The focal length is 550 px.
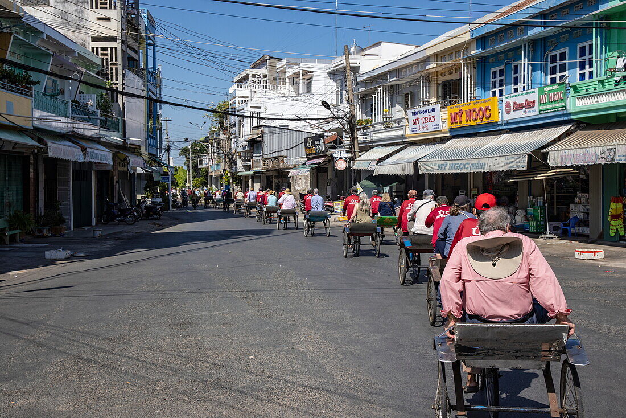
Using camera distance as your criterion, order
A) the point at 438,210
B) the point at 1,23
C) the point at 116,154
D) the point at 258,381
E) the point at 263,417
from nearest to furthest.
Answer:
1. the point at 263,417
2. the point at 258,381
3. the point at 438,210
4. the point at 1,23
5. the point at 116,154

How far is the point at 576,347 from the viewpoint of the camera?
3672mm

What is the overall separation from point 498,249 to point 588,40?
17697 millimetres

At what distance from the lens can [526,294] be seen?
13.0 feet

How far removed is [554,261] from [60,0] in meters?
32.1

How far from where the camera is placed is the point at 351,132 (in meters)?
30.0

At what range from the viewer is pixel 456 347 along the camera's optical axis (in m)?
3.72

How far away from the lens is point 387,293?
9469 millimetres

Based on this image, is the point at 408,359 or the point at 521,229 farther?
the point at 521,229

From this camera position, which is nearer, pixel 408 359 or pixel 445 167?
pixel 408 359

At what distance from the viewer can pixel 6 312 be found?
8.26 meters

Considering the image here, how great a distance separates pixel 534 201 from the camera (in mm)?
21156

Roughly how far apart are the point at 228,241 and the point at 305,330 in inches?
494

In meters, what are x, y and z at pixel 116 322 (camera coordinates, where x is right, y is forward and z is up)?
(-2.66, 7.44, -1.54)

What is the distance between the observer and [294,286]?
10.1 meters

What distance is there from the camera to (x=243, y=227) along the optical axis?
2619 centimetres

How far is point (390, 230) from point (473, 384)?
20.7 metres

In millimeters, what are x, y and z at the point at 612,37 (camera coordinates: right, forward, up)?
(9558, 17516, 5484)

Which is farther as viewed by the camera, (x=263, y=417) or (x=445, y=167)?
(x=445, y=167)

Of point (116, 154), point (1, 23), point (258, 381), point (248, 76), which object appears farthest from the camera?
point (248, 76)

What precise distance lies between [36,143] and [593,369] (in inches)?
670

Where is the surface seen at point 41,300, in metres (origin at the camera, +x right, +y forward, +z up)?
(-4.52, 9.12, -1.53)

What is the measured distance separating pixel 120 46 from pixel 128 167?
7.42 meters
